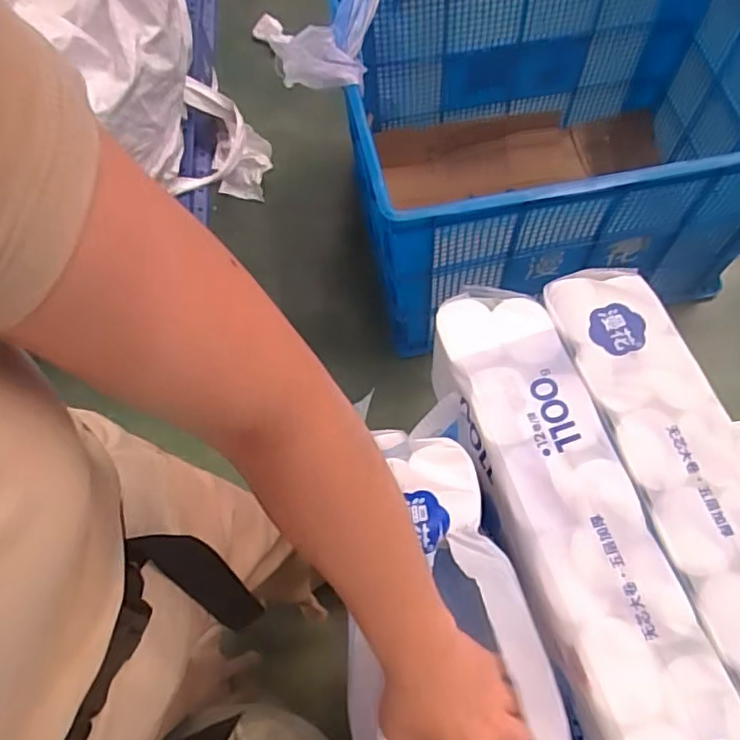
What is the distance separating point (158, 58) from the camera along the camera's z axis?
1.219 metres

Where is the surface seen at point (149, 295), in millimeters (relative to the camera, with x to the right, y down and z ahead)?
(-77, -26, 223)

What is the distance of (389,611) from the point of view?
0.361m

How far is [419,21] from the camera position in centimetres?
123.1

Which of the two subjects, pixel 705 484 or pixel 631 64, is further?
pixel 631 64

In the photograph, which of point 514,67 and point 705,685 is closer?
point 705,685

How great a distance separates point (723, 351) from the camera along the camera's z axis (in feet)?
4.369

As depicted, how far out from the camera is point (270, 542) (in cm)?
69.2

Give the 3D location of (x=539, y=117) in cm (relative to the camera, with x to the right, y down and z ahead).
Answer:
(43.0, -63.7, 151.2)

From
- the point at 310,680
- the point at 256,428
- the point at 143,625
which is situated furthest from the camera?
the point at 310,680

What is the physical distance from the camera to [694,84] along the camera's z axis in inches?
53.40

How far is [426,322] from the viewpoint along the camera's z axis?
124.5 centimetres

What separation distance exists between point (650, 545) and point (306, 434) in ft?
1.112

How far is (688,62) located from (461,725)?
4.964ft

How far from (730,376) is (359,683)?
48.64 inches

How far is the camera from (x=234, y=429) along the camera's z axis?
27.2 centimetres

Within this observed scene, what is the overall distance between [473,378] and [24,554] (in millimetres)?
402

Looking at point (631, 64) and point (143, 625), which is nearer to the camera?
point (143, 625)

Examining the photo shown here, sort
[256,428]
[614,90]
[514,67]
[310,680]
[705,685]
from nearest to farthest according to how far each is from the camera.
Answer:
1. [256,428]
2. [705,685]
3. [310,680]
4. [514,67]
5. [614,90]

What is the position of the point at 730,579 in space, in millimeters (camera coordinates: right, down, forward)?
(291, 169, 465)

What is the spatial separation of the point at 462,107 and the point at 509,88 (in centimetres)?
12.8

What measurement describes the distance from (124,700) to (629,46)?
1641 millimetres

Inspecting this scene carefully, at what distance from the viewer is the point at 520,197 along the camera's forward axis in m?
0.923
